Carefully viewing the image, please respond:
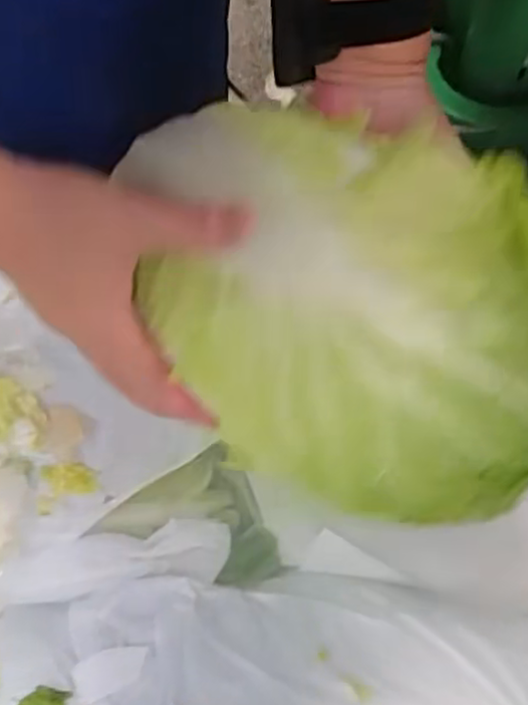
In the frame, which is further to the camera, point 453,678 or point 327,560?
point 327,560

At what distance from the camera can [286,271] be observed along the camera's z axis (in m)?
0.307

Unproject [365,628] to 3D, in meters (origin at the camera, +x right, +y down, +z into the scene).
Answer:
(0.055, 0.152, 0.362)

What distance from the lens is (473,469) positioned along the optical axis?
294 millimetres

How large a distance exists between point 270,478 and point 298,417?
12.2 cm

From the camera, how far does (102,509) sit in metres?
0.390

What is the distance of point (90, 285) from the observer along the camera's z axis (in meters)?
0.310

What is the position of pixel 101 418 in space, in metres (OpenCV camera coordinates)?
(-0.103, 0.042, 0.417)

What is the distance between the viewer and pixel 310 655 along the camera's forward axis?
1.147 feet

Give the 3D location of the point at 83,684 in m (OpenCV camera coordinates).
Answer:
(-0.095, 0.175, 0.332)

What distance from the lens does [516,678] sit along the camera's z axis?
0.344 meters

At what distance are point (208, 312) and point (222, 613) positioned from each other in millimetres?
169

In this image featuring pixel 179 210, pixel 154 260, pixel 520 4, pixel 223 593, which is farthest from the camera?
pixel 520 4

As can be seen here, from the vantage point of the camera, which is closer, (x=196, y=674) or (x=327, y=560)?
(x=196, y=674)

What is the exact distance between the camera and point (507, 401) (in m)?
0.288

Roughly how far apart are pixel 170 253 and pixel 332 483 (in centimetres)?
13.1

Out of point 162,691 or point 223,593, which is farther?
point 223,593

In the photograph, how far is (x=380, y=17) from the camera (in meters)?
0.385

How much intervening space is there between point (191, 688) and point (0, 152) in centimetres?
27.3

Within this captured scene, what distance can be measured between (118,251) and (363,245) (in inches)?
4.21

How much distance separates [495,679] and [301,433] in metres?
0.173

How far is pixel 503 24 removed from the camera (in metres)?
0.586

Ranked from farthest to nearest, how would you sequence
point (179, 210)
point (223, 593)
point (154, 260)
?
point (223, 593) → point (154, 260) → point (179, 210)
